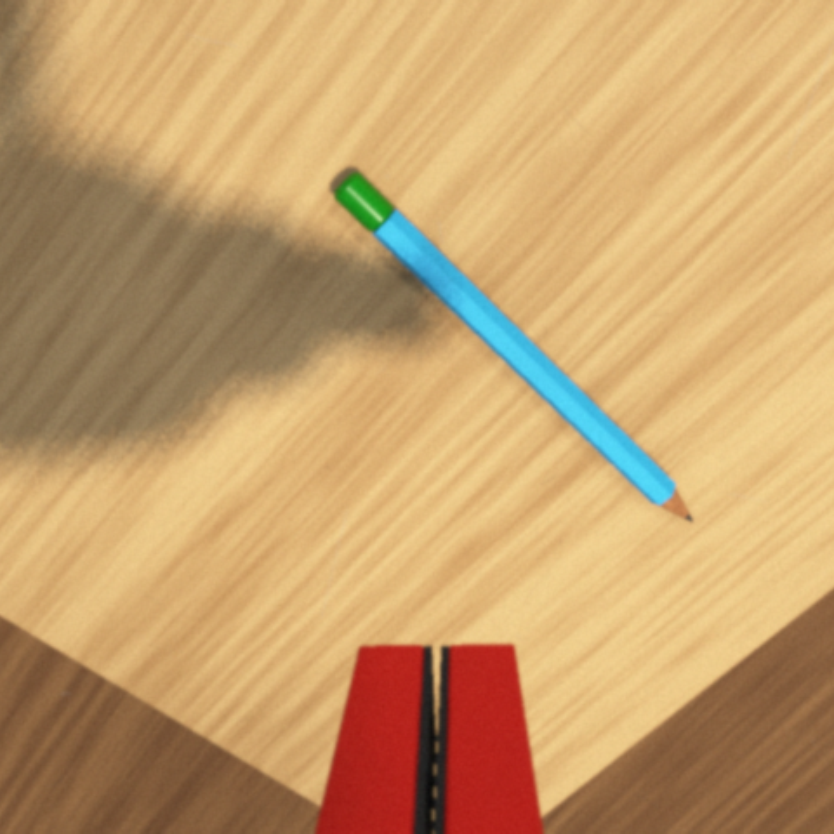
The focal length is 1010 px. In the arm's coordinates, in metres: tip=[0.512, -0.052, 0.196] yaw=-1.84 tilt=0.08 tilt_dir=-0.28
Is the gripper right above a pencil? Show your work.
Pencil: at (506, 339)
Spot straight below the gripper: (455, 318)
Error right in the picture ~ 0.012 m
Error up in the picture ~ -0.002 m
Picture right, in the arm's axes = (cos(yaw), sin(yaw)) = (cos(-1.84), sin(-1.84)) = (-0.266, -0.964)
Picture up, in the arm's axes = (-sin(yaw), cos(yaw)) = (0.964, -0.266)
Move = error right * picture right + error up * picture up = 0.012 * (-0.266, -0.964) + (-0.002) * (0.964, -0.266) = (-0.005, -0.011) m
New position = tip + move = (0.512, -0.052) + (-0.005, -0.011) = (0.507, -0.063) m
Length of the move = sqrt((-0.005)**2 + (-0.011)**2) = 0.012 m
Lined up (within 0.02 m)? 0.012 < 0.02, so yes
